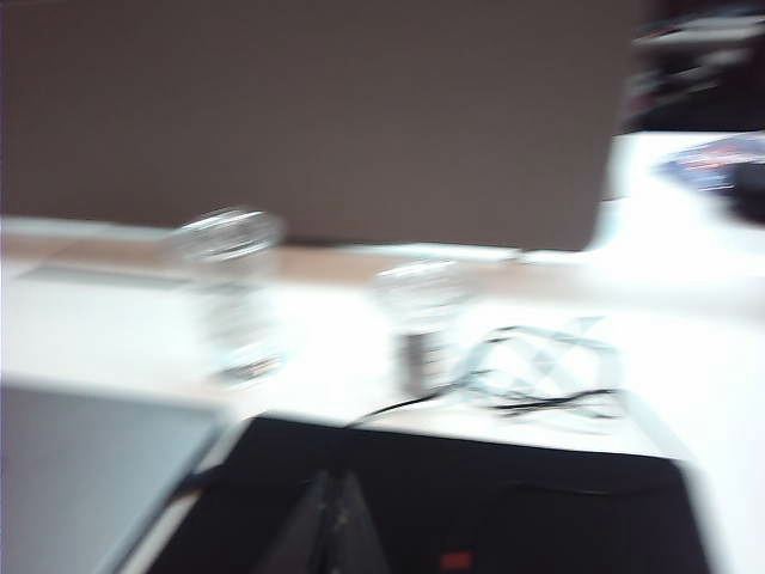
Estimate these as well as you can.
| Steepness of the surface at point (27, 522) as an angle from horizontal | 0° |
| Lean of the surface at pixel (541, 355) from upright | 90° |
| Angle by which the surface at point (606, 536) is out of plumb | 89° |
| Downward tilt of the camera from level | 28° |
